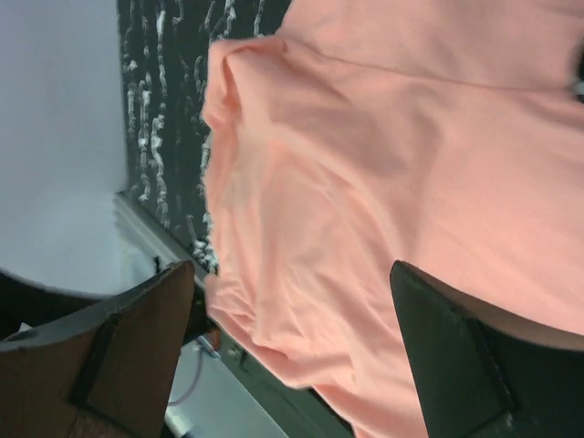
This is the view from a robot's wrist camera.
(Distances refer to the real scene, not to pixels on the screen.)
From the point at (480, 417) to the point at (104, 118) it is 66.1 cm.
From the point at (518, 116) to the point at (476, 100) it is 2.6 cm.
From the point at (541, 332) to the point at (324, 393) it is 38.2 cm.
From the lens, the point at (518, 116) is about 21.2 cm away.
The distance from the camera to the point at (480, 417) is 7.9 cm.
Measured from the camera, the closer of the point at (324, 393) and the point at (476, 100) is the point at (476, 100).
